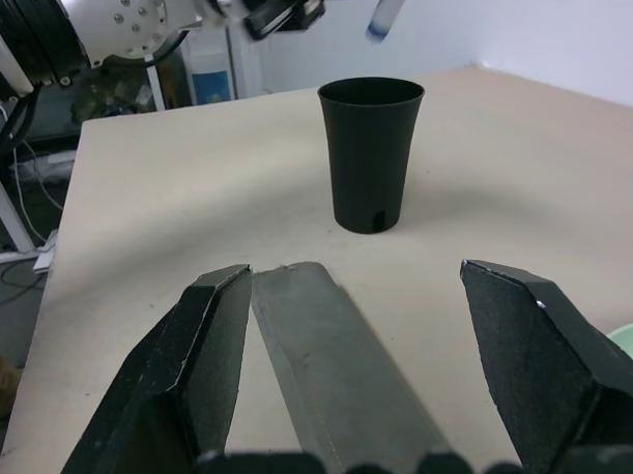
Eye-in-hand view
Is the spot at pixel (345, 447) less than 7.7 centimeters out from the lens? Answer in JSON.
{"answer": false}
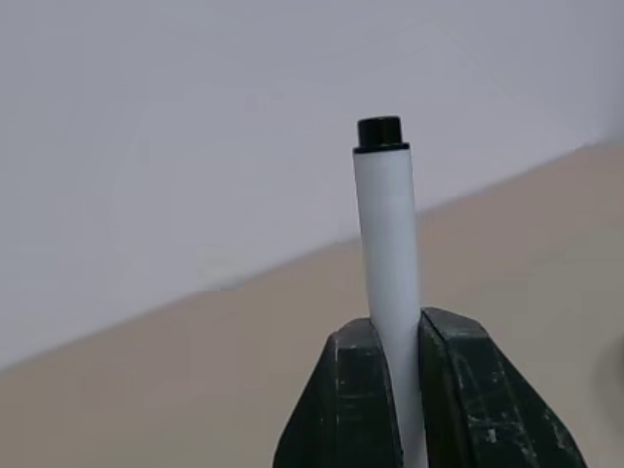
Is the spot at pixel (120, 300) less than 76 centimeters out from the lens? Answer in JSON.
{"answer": true}
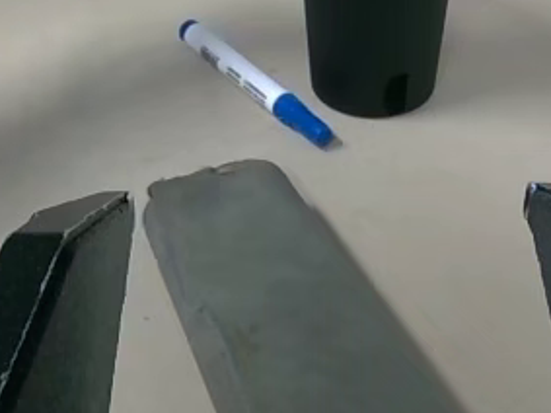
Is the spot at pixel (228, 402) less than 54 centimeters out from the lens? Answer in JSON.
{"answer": true}
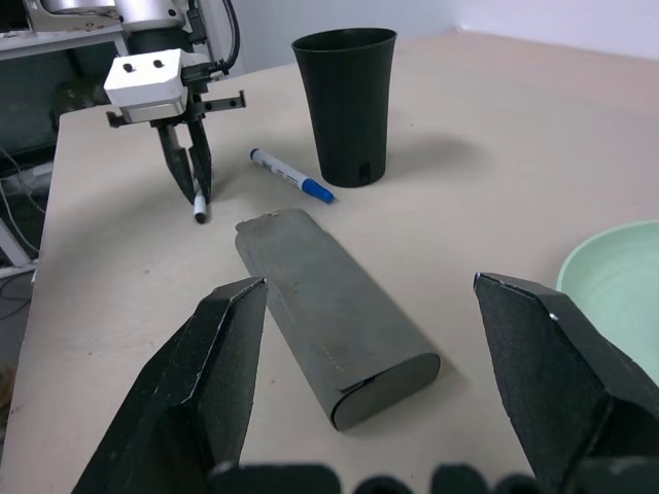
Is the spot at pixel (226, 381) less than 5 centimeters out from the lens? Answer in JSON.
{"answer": false}
